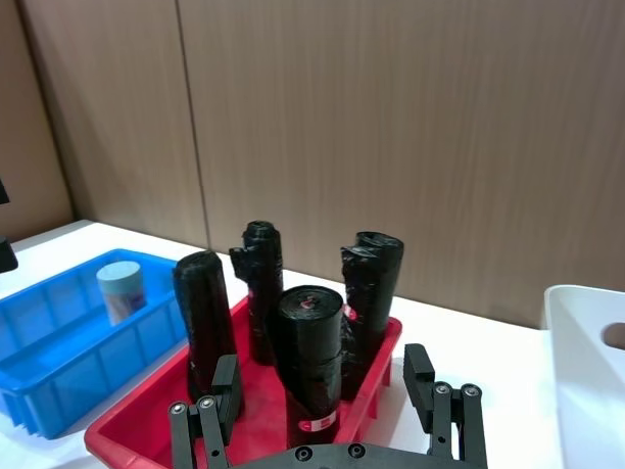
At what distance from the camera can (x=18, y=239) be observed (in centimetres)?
83.7

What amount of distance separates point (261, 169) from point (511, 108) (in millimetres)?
358

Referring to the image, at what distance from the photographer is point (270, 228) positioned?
0.411 m

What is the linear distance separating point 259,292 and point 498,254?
30.3 centimetres

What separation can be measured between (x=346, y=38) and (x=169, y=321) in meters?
0.410

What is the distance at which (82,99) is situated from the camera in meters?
0.787

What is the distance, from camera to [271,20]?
0.543m

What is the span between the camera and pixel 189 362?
1.174 ft

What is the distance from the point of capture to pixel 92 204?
0.894 metres

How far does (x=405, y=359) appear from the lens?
0.154m

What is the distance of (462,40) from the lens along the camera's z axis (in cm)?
44.1

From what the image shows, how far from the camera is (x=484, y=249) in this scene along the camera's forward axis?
1.672ft

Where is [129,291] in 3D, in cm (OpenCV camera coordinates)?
(-22.4, 7.0, 48.9)

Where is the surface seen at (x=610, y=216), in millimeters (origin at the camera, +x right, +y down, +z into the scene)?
(322, -20, 430)

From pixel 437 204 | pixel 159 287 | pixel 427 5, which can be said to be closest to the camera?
pixel 427 5

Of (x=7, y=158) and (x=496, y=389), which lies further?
(x=7, y=158)

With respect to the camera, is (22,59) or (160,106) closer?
(160,106)

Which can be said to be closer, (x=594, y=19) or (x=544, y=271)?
(x=594, y=19)

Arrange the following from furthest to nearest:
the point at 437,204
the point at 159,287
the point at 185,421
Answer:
1. the point at 159,287
2. the point at 437,204
3. the point at 185,421

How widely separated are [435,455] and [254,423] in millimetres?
302

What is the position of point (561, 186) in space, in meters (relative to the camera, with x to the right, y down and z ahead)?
(0.276, -0.053, 0.443)

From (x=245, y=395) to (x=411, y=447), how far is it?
16.6cm

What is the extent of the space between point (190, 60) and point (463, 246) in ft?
1.628
